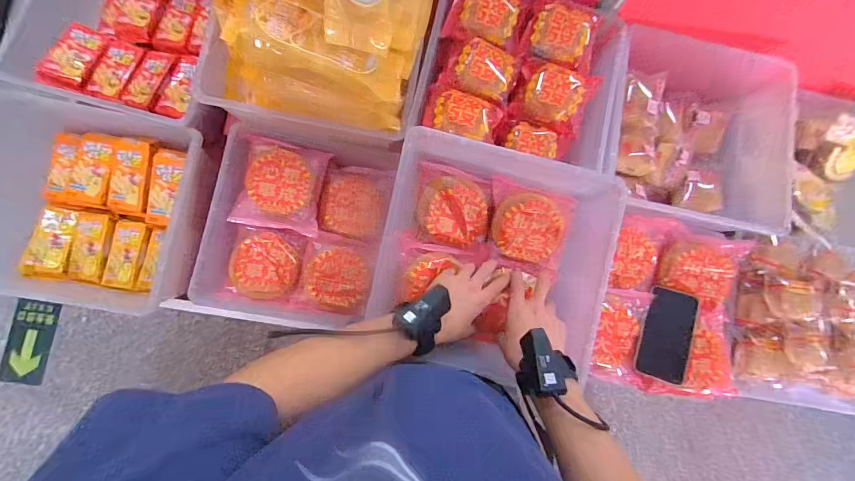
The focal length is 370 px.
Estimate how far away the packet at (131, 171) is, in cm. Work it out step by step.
Opposite edges: (133, 138), (124, 214)
Actual size ≈ 12.6 cm
Size in pixels = √((133 - 124)² + (214 - 138)²) = 77 px
Depth = focal length · actual size / size in pixels = 370 · 12.6 / 77 = 60.5 cm
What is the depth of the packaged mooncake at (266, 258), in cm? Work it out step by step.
Opposite edges: (228, 263), (301, 263)
Actual size ≈ 12.2 cm
Size in pixels = 301 - 228 = 73 px
Depth = focal length · actual size / size in pixels = 370 · 12.2 / 73 = 61.8 cm
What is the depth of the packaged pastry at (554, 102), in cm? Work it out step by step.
Opposite edges: (519, 76), (591, 98)
Actual size ≈ 11.7 cm
Size in pixels = √((591 - 519)² + (98 - 76)²) = 75 px
Depth = focal length · actual size / size in pixels = 370 · 11.7 / 75 = 57.7 cm
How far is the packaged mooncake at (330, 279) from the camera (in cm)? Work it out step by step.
Opposite edges: (344, 237), (328, 311)
Actual size ≈ 12.8 cm
Size in pixels = √((344 - 328)² + (311 - 237)²) = 76 px
Depth = focal length · actual size / size in pixels = 370 · 12.8 / 76 = 62.3 cm
